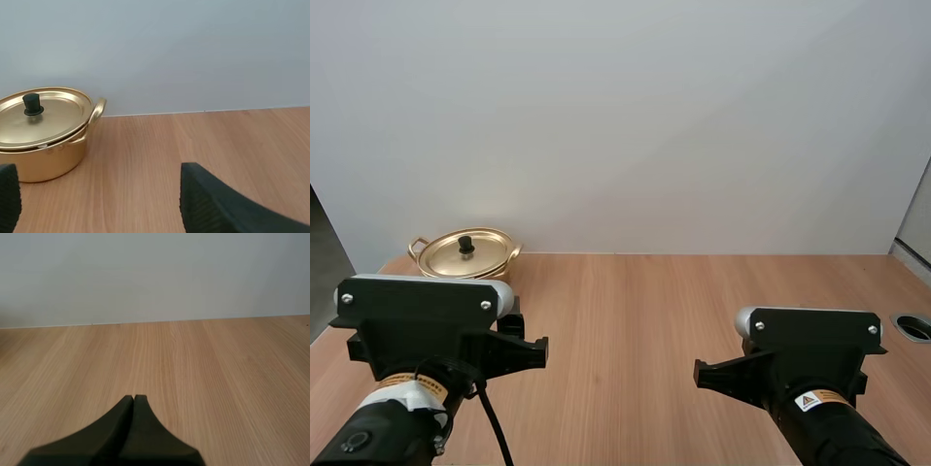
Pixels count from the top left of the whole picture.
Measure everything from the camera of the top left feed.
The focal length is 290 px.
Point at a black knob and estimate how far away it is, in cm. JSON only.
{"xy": [33, 104], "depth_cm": 39.5}
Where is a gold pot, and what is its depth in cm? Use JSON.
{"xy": [47, 160], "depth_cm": 36.7}
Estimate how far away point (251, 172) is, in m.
0.384
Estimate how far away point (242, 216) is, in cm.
7.2
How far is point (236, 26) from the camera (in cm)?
45.7
